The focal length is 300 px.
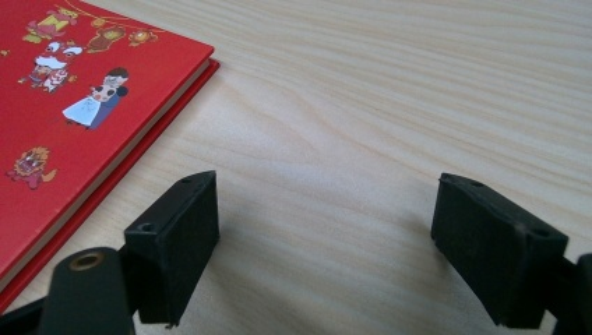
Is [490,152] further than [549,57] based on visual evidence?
No

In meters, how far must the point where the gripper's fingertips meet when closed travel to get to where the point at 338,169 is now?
0.010

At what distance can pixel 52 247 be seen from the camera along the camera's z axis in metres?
0.098

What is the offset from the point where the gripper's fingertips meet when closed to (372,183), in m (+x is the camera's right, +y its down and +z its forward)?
(0.020, 0.000, 0.001)

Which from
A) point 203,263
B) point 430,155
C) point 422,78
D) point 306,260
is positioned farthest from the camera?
point 422,78

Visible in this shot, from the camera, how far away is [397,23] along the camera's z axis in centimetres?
16.1

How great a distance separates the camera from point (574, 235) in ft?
0.337

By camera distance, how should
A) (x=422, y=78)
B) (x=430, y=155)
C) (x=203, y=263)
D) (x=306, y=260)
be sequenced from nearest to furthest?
(x=203, y=263) → (x=306, y=260) → (x=430, y=155) → (x=422, y=78)

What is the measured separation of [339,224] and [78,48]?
13.6 cm

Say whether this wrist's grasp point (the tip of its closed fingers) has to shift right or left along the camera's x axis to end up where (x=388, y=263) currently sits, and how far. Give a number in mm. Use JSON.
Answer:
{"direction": "right", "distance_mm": 21}

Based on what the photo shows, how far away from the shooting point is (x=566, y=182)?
0.371 feet

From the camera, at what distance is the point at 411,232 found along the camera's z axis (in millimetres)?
104

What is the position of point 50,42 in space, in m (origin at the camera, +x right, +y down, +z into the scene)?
(-0.109, -0.056, 0.135)

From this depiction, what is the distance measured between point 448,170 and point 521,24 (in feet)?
0.355

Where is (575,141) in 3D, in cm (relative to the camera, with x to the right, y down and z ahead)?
(11.4, -1.0, 12.2)

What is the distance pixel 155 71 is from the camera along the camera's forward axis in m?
0.126

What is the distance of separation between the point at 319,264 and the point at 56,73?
131 mm

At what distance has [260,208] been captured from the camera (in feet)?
0.355

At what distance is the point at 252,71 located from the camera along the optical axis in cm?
14.2

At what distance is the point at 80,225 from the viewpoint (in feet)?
0.341

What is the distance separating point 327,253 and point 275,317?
2.5cm

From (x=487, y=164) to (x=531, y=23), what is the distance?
10.1cm

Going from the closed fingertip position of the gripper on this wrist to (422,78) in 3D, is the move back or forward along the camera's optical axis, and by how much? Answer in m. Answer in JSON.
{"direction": "forward", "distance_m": 0.028}

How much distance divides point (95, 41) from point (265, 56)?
0.076 metres

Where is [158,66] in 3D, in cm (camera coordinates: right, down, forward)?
(-5.8, -4.3, 12.8)

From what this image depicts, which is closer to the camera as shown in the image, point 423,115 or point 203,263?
point 203,263
